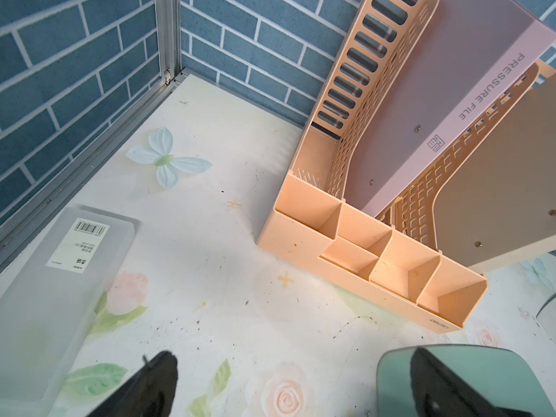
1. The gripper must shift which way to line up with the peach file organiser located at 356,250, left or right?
I'm going with right.
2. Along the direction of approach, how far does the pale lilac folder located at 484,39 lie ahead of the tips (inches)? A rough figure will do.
8 in from the fingertips.
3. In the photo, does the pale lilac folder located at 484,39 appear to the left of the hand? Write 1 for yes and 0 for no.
0
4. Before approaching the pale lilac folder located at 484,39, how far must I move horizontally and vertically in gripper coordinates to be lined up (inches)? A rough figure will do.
Move 7 in right and 5 in up.
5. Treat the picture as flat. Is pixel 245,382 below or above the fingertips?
Pixel 245,382 appears below the fingertips in the picture.
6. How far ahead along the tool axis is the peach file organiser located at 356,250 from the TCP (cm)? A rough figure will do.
22 cm from the fingertips.
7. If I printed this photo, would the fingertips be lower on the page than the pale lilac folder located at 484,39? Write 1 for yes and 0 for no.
1.
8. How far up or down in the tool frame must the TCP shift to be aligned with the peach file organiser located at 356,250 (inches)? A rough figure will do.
Move the gripper 4 in down.
